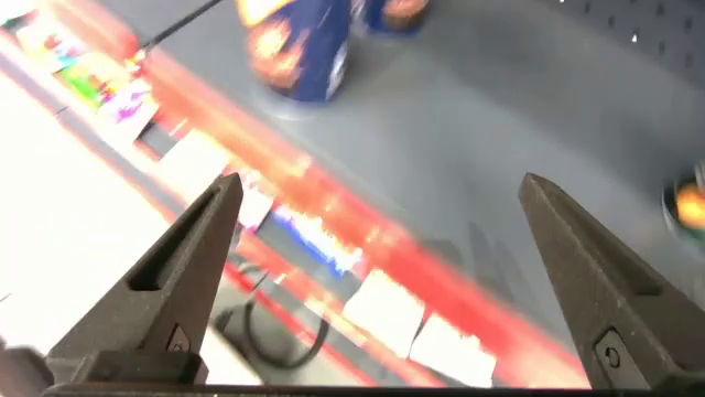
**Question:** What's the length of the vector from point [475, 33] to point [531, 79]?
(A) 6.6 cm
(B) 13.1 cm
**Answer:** A

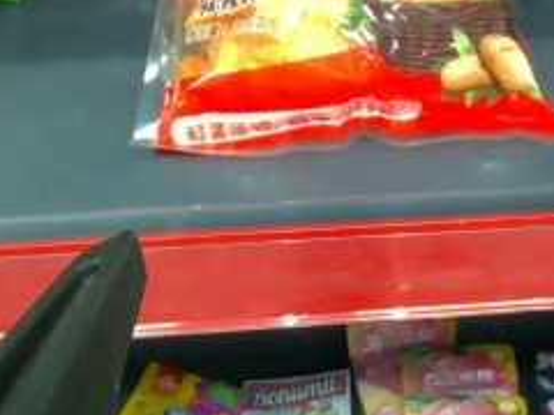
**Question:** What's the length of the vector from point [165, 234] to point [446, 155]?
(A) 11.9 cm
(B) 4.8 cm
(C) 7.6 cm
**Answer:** A

